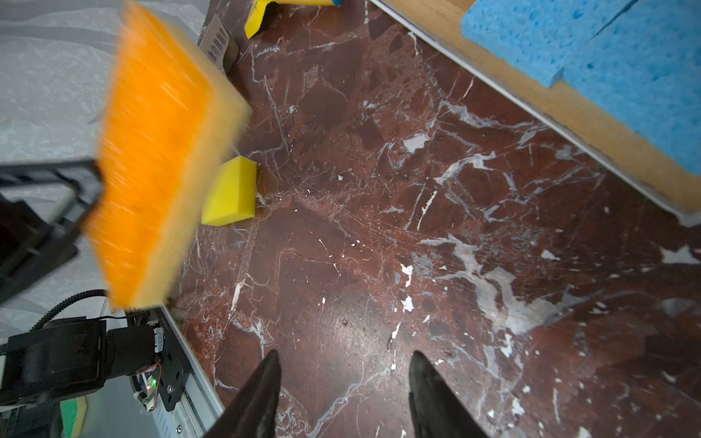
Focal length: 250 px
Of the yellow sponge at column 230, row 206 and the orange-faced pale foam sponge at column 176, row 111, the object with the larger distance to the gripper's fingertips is the yellow sponge.
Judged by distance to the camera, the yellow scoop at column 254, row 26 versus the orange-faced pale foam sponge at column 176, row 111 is farther.
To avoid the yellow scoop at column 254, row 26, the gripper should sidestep right.
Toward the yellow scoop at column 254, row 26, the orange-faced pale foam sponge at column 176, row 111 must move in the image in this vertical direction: up.
